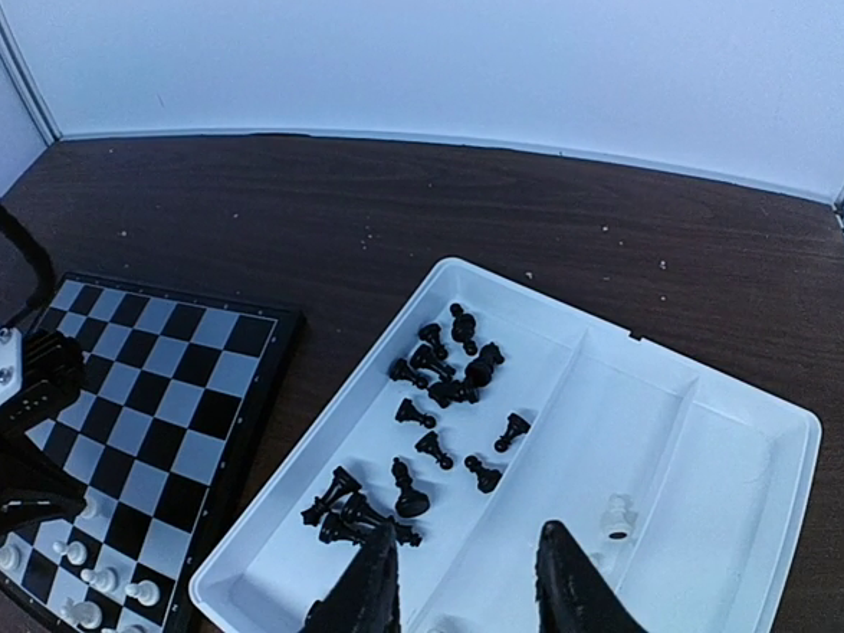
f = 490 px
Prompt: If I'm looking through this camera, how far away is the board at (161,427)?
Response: about 27.7 cm

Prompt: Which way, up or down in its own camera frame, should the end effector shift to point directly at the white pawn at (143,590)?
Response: down

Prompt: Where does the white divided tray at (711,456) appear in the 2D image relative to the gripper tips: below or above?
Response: above

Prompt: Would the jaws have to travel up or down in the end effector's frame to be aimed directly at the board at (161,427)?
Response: down

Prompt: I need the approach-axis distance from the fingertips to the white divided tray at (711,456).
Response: about 14.2 cm

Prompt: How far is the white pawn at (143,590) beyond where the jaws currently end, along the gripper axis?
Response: about 5.1 cm

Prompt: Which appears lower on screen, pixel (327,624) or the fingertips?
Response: pixel (327,624)

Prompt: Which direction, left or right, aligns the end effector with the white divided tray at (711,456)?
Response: right

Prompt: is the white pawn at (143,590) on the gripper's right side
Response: no

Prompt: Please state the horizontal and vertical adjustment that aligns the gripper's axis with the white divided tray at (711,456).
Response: right by 15.7 cm, down by 12.2 cm

